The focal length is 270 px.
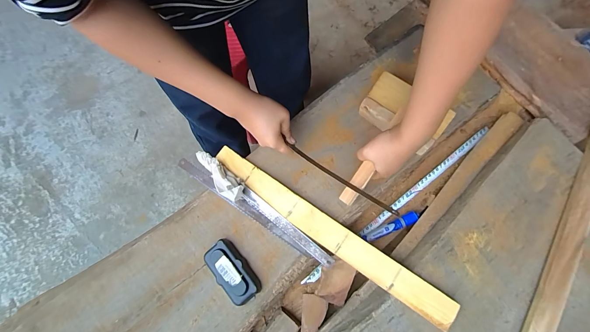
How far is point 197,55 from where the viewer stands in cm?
38.7

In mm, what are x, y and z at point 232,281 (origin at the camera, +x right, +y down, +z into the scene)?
(-98, 183, 428)

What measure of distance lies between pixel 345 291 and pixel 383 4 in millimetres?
1602

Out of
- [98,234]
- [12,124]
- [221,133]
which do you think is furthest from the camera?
[12,124]

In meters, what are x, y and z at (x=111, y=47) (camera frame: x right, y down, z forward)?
(-0.231, -0.149, 0.342)

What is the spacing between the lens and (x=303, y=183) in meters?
0.502

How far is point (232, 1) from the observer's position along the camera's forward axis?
0.426 metres

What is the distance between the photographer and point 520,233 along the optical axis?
1.488 feet

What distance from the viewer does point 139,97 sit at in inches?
52.59

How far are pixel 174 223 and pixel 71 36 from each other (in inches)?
61.94

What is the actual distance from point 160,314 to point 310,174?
1.132 ft

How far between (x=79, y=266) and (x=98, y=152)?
492 mm

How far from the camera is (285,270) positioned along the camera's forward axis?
0.454 meters

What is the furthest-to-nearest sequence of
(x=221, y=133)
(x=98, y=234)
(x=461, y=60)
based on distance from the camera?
(x=98, y=234) → (x=221, y=133) → (x=461, y=60)

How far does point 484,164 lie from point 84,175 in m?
1.474

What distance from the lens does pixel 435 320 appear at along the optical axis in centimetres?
40.7

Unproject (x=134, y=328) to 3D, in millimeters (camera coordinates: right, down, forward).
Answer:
(-260, 264, 439)

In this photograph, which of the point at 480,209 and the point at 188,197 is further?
the point at 188,197

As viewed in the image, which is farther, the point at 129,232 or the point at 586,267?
the point at 129,232

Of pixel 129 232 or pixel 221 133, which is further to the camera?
pixel 129 232

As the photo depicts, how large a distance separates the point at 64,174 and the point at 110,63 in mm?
595

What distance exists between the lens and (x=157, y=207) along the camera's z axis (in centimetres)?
115.6

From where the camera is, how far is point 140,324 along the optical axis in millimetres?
442
